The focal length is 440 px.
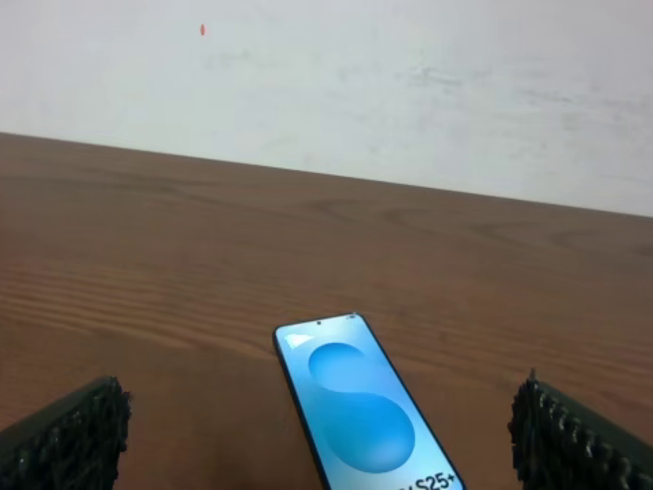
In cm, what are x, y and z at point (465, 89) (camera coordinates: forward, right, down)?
(54.7, 17.3, -19.3)

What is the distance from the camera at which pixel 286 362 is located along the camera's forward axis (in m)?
0.31

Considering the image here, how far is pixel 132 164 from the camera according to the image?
1.905 feet

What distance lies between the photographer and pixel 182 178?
557mm

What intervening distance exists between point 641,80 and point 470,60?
208mm

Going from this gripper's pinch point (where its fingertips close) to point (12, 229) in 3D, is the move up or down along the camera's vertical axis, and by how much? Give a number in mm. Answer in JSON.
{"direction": "up", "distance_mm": 49}

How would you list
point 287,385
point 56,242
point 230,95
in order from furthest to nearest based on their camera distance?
point 230,95 → point 56,242 → point 287,385

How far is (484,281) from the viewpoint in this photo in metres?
0.43

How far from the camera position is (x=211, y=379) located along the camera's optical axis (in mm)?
299

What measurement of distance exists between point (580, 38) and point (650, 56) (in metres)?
0.09

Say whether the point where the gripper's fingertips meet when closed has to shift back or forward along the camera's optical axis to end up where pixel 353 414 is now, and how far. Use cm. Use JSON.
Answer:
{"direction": "forward", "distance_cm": 18.1}

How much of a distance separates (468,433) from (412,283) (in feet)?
0.52

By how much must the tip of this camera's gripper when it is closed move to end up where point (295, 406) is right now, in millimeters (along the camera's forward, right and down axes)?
(191, -19, 71)

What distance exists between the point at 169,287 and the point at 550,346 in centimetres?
32.2

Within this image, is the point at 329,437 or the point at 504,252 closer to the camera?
the point at 329,437

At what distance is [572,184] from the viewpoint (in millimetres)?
599

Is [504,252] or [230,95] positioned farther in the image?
[230,95]

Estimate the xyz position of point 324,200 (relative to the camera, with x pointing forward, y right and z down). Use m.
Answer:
(0.546, -0.003, -0.054)

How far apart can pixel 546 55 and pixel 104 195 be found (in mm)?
541

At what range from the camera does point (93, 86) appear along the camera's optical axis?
1.898 ft

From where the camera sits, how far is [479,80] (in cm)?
54.1

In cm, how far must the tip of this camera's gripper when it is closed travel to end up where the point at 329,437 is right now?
18.6

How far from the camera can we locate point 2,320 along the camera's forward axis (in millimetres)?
323

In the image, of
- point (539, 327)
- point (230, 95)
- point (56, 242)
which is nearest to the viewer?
point (539, 327)

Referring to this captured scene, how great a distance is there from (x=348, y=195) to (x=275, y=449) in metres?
0.36

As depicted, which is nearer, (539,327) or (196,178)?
(539,327)

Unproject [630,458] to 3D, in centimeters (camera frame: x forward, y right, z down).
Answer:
(6.2, 4.3, 3.0)
